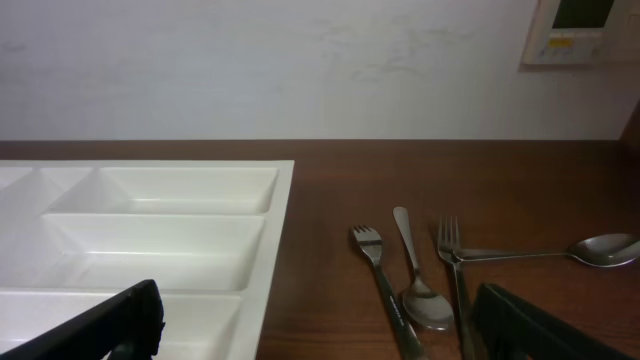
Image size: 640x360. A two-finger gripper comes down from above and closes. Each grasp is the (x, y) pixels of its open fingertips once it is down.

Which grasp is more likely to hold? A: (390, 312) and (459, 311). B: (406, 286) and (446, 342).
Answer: A

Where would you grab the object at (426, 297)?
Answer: [[394, 315], [454, 308]]

